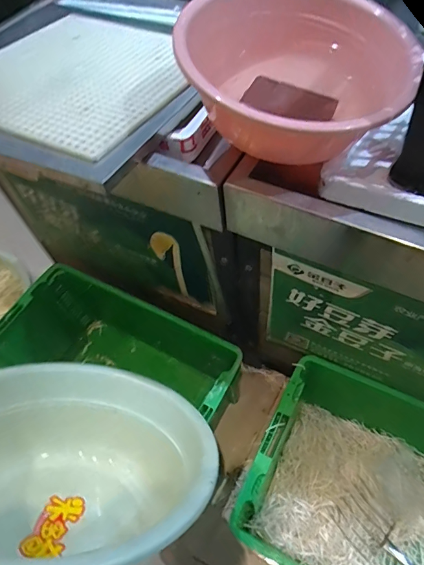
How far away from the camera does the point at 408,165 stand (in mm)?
623

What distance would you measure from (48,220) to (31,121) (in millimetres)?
546

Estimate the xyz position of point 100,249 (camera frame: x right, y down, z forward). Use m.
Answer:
(-0.310, -0.092, 1.137)

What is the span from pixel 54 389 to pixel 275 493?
63.1 cm

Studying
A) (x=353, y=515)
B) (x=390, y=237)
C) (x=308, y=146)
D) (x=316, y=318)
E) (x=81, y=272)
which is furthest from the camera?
(x=81, y=272)

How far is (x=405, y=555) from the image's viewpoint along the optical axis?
3.261ft

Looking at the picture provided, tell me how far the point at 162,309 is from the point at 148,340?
18.7 centimetres

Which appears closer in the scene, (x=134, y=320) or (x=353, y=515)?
(x=353, y=515)

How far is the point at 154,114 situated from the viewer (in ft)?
2.361

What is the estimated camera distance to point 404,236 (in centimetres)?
55.1

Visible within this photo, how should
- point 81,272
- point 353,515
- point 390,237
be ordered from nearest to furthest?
point 390,237 → point 353,515 → point 81,272

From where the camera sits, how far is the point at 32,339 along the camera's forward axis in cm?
121.7

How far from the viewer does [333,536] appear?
3.280 ft

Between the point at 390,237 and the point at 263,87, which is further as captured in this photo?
the point at 263,87

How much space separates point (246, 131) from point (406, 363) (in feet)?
1.803

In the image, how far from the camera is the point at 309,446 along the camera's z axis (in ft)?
3.576

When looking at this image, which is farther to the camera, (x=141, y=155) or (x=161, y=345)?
(x=161, y=345)

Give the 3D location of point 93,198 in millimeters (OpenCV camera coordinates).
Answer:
(-261, -186, 907)

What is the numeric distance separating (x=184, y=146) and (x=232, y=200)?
0.150 meters

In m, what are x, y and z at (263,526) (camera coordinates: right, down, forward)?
(0.131, 0.622, 1.022)

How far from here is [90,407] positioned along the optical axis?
0.880m

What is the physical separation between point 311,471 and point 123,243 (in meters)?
0.780

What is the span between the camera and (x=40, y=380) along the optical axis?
847 millimetres
